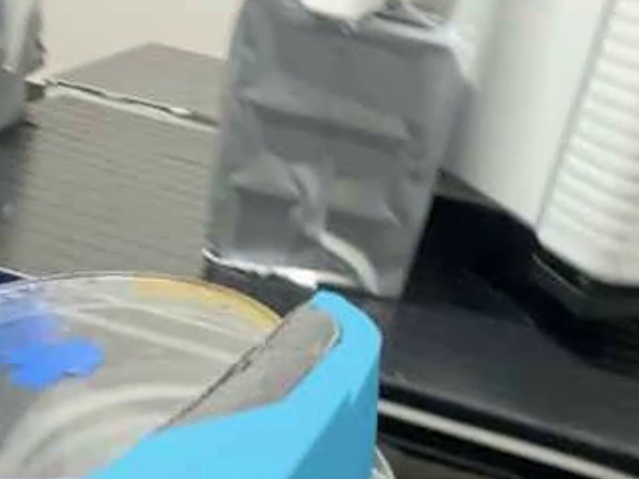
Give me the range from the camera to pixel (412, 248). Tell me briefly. Seen from the camera, pixel (412, 248) lies at a depth of 14.4 in.
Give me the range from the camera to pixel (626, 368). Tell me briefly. Seen from the camera, pixel (626, 368) lies at a depth of 14.0 in.
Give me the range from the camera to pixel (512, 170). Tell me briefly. Seen from the camera, pixel (512, 170) lies at a depth of 14.8 in.
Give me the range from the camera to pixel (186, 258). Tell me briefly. Seen from the camera, pixel (186, 258) lies at a depth of 15.0 in.
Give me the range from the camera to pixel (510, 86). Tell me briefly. Seen from the camera, pixel (510, 86) lies at a depth of 15.0 in.
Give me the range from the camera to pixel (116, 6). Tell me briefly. Seen from the camera, pixel (116, 6) lies at a depth of 50.1 in.
